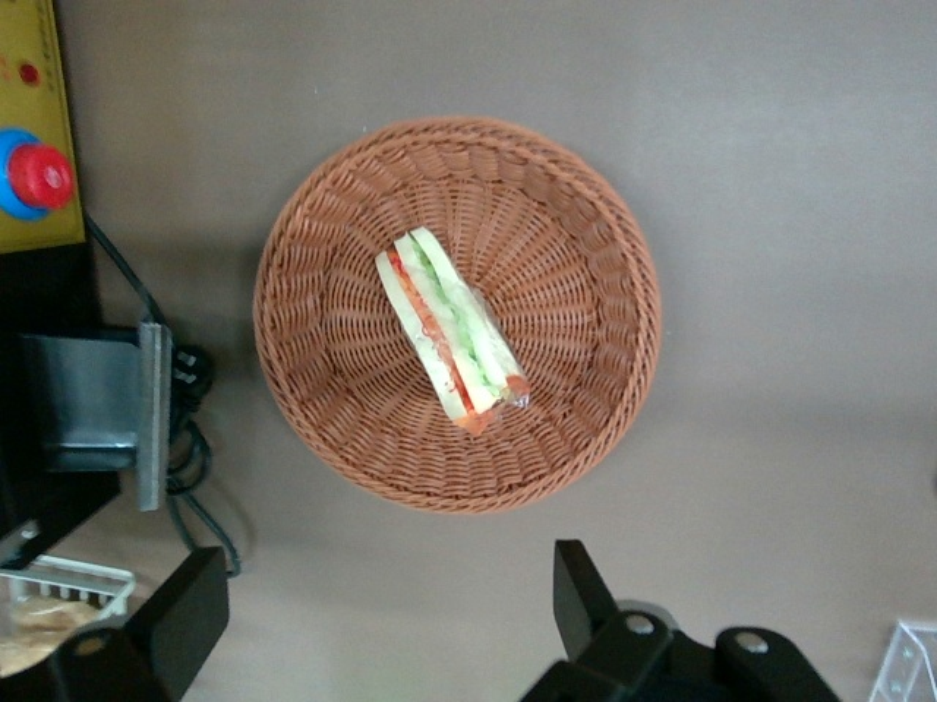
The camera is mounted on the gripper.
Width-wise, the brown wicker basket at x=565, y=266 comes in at 29.0 centimetres.
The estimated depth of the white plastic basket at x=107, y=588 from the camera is 54.5 centimetres.
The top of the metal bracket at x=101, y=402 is 7.9 centimetres above the work surface.
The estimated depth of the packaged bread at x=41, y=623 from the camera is 53.5 centimetres.
